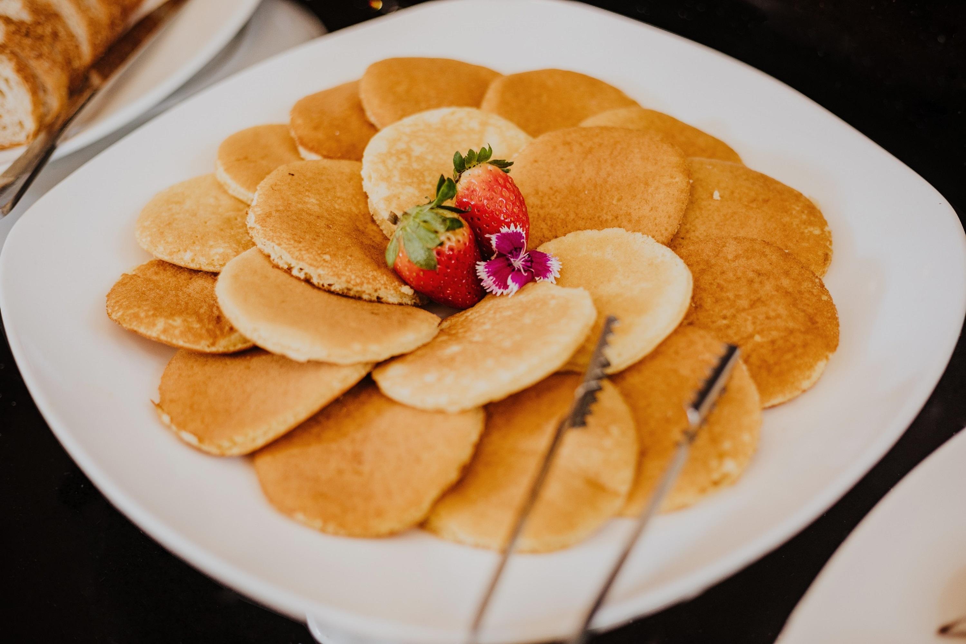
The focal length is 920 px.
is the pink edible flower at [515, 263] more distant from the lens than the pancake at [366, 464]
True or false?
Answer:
true
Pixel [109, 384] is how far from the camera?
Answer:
35.4 centimetres
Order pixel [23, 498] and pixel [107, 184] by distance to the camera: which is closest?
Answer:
pixel [23, 498]
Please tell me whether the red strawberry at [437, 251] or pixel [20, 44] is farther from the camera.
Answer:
pixel [20, 44]
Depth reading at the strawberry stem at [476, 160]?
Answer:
38.4 centimetres
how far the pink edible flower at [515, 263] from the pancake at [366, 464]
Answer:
10.2 centimetres
